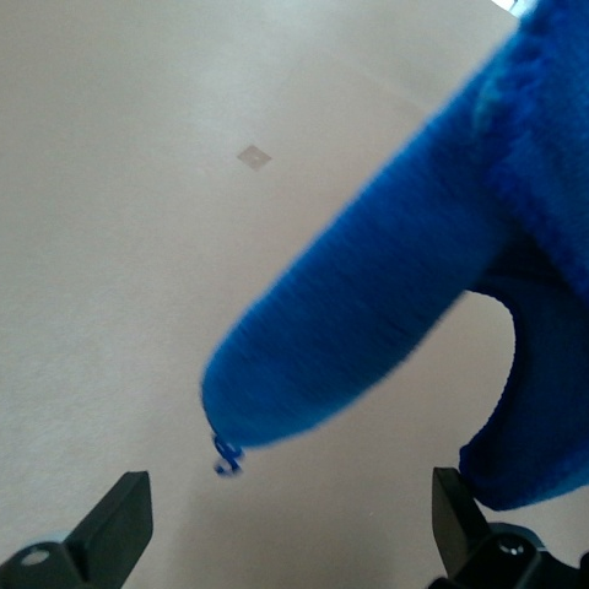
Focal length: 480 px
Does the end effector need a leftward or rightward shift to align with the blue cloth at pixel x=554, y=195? right
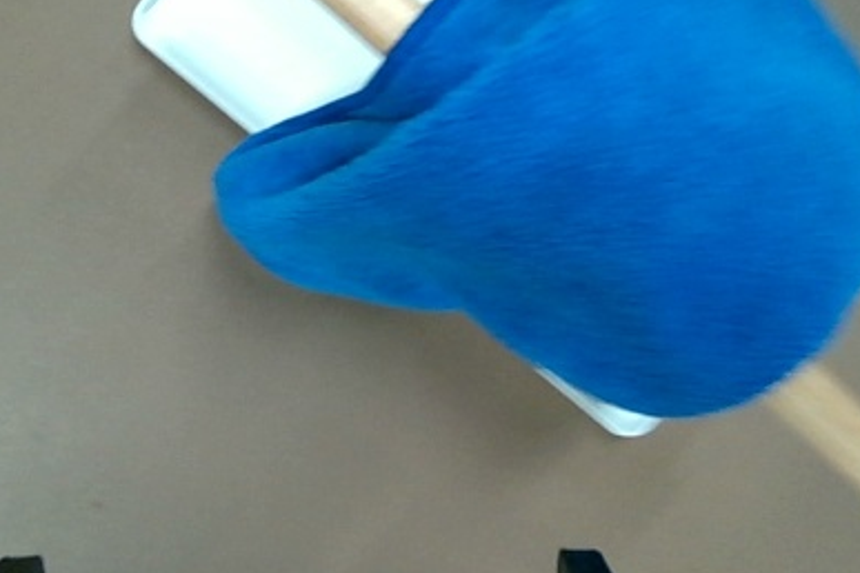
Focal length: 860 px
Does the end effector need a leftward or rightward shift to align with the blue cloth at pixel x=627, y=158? right
